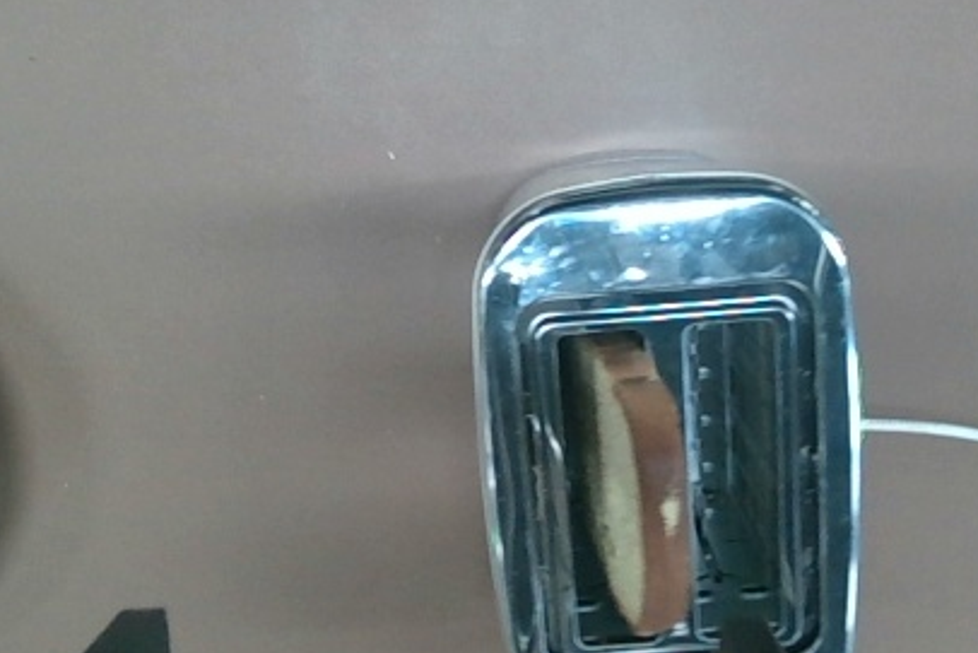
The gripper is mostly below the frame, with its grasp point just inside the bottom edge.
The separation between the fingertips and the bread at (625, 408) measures 18.3 centimeters.
